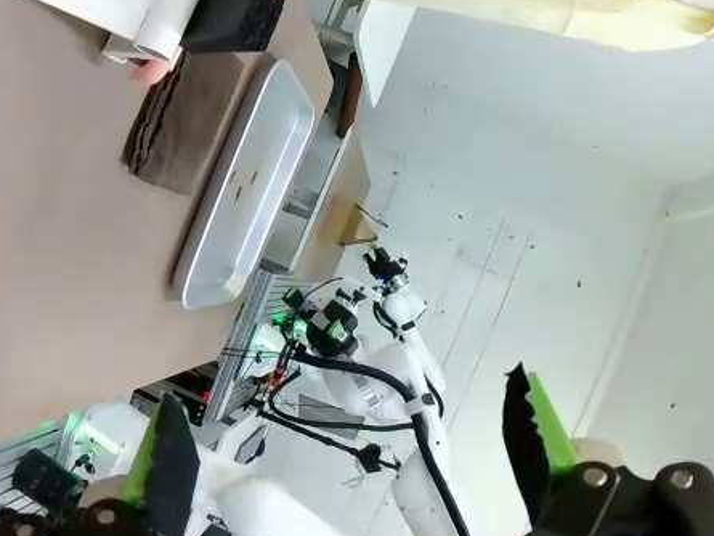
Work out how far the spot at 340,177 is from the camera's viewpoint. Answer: 85.4 in
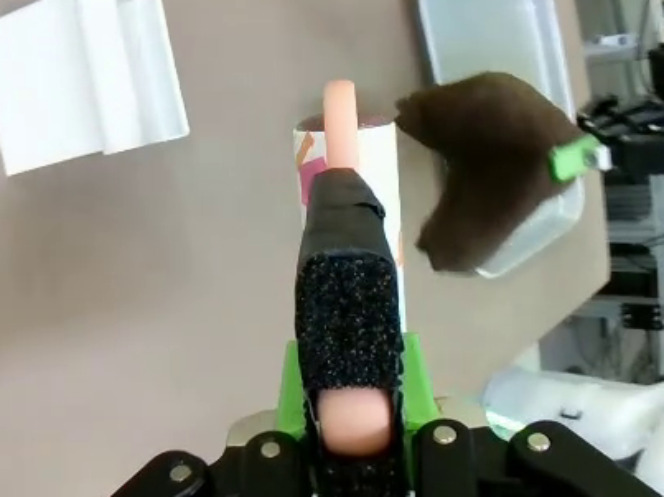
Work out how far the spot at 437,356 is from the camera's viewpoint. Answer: 25.3 in
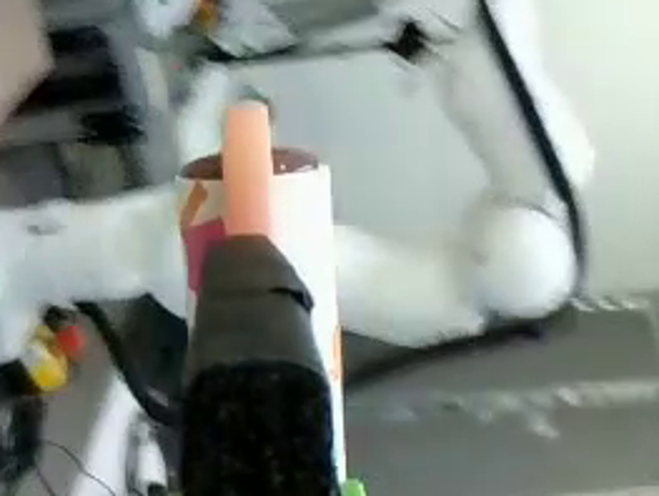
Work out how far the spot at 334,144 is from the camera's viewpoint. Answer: 160.2 in
